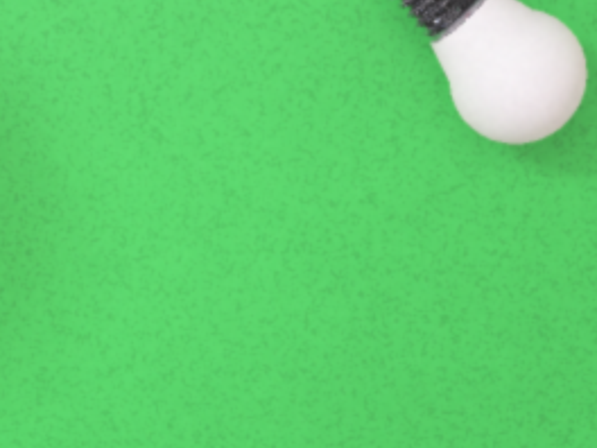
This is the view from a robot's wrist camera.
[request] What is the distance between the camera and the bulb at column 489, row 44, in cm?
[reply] 21.0
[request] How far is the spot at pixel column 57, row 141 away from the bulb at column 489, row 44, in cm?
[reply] 10.2
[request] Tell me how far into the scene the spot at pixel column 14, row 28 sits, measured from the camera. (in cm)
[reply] 23.3
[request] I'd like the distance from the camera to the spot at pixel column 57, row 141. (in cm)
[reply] 24.1
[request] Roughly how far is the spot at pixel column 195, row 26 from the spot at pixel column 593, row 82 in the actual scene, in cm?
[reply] 9.1
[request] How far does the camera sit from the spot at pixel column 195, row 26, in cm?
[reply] 23.3
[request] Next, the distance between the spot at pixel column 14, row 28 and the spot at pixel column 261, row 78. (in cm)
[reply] 5.7
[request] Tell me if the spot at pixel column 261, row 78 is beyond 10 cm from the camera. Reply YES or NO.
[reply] YES
